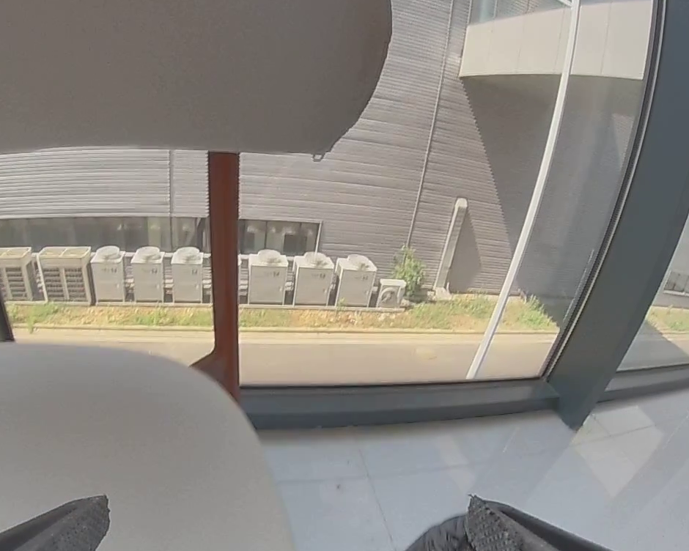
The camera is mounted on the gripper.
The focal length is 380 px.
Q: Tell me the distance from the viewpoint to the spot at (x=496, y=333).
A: 970 millimeters
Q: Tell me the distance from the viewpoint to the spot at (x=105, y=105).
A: 201 millimeters
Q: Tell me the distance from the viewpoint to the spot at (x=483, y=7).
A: 630 millimeters
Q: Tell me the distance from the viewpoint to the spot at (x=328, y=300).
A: 796 millimeters
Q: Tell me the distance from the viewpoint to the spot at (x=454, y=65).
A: 665 millimeters
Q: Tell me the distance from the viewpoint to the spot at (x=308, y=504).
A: 633 millimeters
